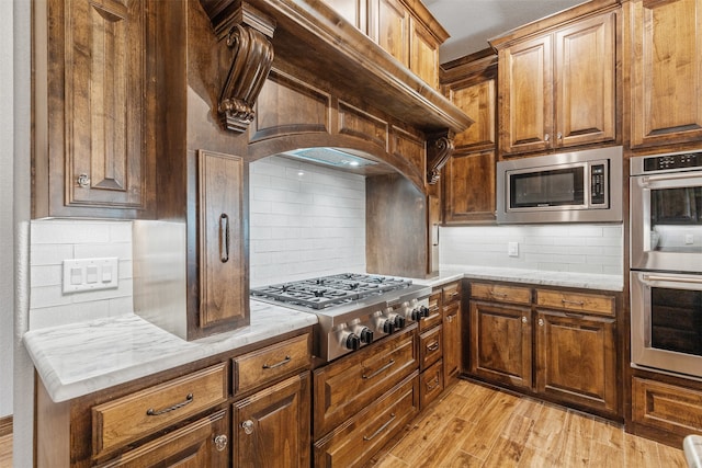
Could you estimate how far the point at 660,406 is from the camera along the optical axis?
2074mm

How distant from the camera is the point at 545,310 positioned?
2484 mm

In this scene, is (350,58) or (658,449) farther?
(658,449)

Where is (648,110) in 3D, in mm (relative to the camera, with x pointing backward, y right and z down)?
(-2156, 1905, -793)

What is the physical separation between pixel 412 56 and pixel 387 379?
6.93 feet

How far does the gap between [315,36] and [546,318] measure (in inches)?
94.5

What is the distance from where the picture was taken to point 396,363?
204 cm

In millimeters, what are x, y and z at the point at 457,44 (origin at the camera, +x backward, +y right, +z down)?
(-3061, 971, -1723)

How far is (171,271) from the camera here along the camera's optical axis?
50.5 inches

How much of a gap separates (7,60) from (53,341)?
2074 mm

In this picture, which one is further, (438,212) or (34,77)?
(438,212)

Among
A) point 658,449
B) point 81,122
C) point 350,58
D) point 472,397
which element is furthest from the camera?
point 472,397

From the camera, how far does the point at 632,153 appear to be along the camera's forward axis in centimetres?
222

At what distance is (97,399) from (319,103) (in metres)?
1.48

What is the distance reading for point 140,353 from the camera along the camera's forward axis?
1069 millimetres

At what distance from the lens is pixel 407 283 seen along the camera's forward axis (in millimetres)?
2311

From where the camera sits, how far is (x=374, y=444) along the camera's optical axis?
1.86 meters

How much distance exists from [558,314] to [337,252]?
66.3 inches

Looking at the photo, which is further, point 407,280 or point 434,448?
point 407,280

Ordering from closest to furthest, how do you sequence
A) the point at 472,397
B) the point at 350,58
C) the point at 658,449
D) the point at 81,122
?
the point at 81,122 < the point at 350,58 < the point at 658,449 < the point at 472,397

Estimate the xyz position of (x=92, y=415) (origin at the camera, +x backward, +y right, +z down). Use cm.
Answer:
(-90, -69, 49)

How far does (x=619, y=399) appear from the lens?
2.24 m

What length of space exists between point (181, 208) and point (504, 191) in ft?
8.18
